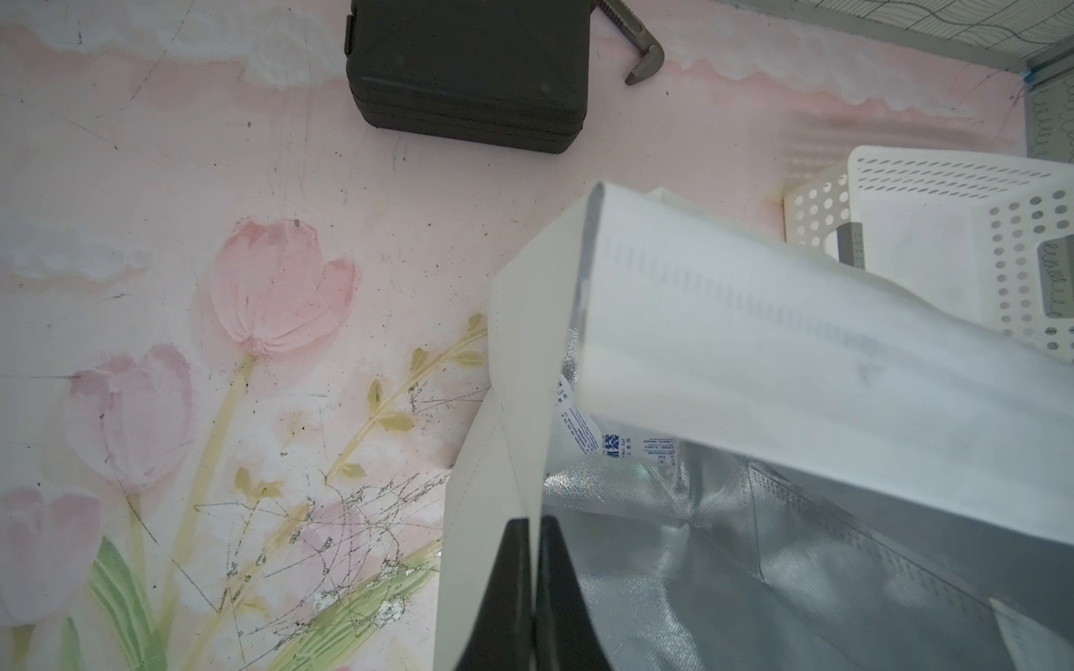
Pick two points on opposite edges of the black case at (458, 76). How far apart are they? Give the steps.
Physical span ≈ 18.3 cm
Opposite edges: (348, 76), (587, 76)
Span in the image = 587 - 348 = 239 px
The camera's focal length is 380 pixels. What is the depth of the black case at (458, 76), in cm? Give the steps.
Depth = focal length * physical span / span in the image = 380 * 18.3 / 239 = 29.1 cm
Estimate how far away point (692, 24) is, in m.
0.404
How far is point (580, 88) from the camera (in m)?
0.305
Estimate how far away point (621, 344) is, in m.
0.064
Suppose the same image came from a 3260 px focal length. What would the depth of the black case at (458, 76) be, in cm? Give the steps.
Depth = focal length * physical span / span in the image = 3260 * 18.3 / 239 = 249.6 cm
